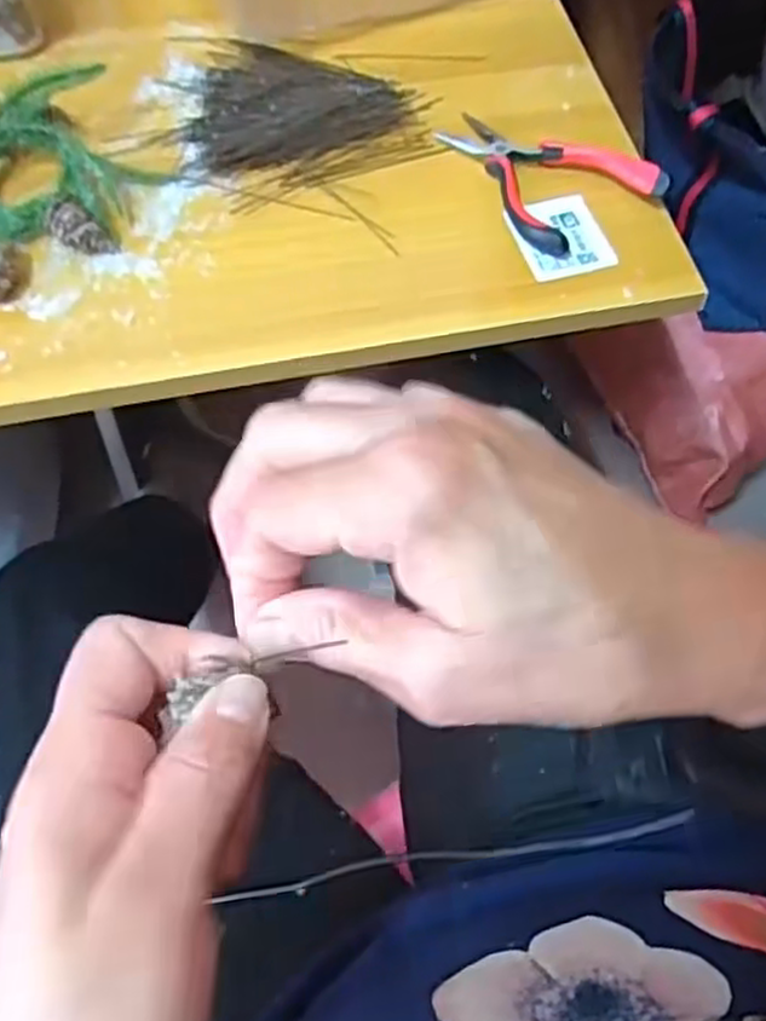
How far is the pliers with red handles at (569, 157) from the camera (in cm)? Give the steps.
Endpoints: (434, 136), (666, 192)
Actual size ~ 14.0 cm
Size in the image = sqrt((666 - 434)**2 + (192 - 136)**2) = 239 px
Focal length ~ 850 px
Depth = focal length * actual size / size in the image = 850 * 14.0 / 239 = 49.8 cm
